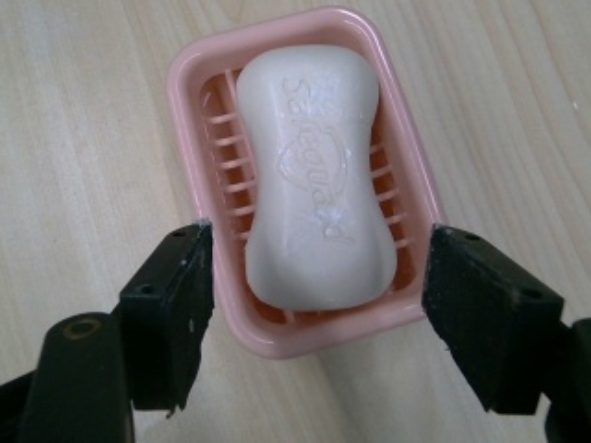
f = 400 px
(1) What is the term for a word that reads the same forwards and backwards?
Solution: Such a word is called a palindrome.
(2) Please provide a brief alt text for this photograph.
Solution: White soap bar in a pink dish
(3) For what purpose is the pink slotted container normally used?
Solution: Holding and draining soap
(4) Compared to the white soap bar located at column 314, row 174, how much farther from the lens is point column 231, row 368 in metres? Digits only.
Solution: 0.036
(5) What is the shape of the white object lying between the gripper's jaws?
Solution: It has an hourglass-like shape, with rounded ends and a narrower middle.
